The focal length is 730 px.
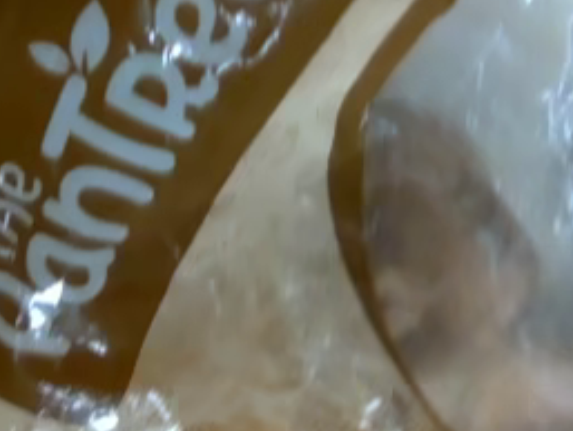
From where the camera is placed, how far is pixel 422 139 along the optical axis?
0.12m

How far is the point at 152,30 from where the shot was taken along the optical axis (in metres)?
0.10

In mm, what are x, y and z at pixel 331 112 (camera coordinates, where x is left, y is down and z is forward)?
(-7, -16, 113)

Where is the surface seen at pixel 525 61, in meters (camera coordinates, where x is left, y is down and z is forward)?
(-0.036, -0.023, 0.114)

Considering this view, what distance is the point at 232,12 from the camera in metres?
0.10

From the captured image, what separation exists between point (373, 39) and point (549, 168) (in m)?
0.04

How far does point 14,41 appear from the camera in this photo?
95 mm

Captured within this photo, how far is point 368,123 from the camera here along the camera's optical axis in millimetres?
116

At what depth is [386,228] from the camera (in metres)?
0.13

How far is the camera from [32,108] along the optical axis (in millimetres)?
99

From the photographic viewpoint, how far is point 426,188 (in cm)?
12.4

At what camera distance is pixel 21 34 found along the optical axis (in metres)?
0.10

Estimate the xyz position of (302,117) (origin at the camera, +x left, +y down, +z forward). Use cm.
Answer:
(-0.2, -1.5, 11.3)
